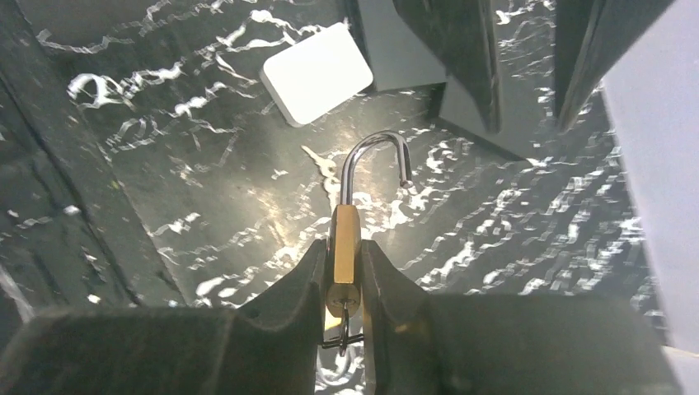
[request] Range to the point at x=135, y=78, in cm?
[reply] 31.3 centimetres.
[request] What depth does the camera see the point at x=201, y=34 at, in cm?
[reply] 33.6 centimetres.
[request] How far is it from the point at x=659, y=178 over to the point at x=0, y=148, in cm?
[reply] 86.0 centimetres.
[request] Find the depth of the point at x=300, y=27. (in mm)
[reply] 377 millimetres.
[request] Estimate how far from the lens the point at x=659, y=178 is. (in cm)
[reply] 59.9 centimetres.
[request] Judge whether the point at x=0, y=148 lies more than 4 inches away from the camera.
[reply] Yep.
